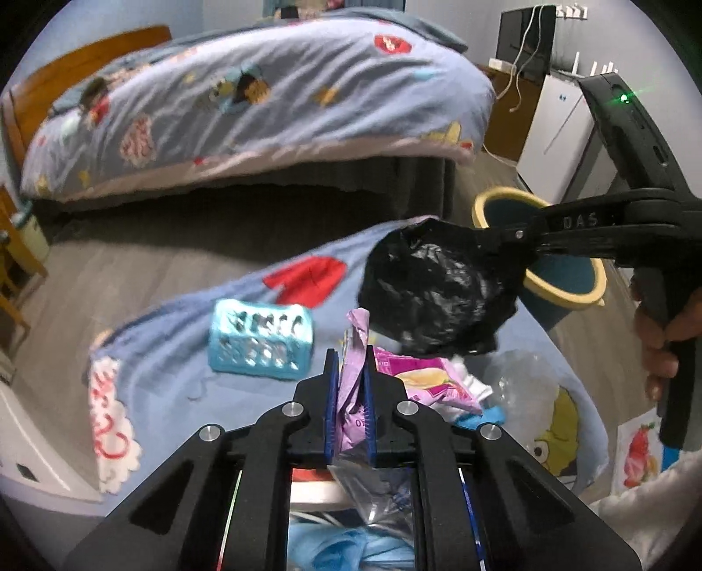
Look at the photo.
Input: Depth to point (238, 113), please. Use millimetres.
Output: Depth: 437 millimetres.
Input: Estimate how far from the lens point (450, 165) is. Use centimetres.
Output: Roughly 51.7 centimetres from the viewpoint.
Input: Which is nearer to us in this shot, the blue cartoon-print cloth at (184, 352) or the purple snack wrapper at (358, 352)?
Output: That's the purple snack wrapper.
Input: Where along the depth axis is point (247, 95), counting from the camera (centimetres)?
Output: Roughly 41.7 centimetres from the viewpoint.
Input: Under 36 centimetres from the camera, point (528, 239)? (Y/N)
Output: Y
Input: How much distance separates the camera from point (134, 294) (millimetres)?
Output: Approximately 545 millimetres.
